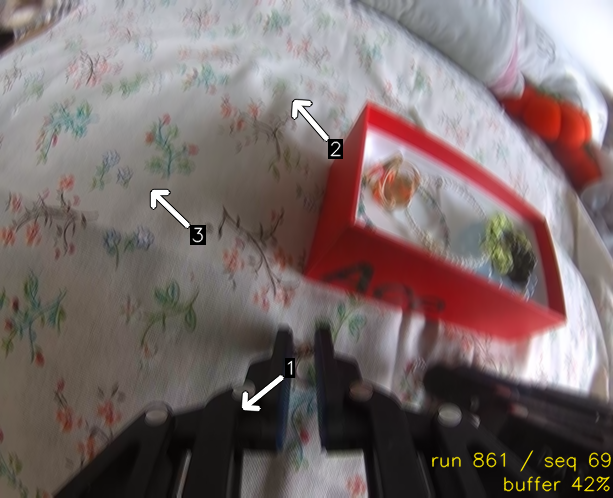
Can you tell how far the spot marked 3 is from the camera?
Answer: 4.7 inches
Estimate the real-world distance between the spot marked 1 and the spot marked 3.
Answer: 4.2 inches
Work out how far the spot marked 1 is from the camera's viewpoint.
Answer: 2.7 inches
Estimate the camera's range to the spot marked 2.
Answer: 7.6 inches
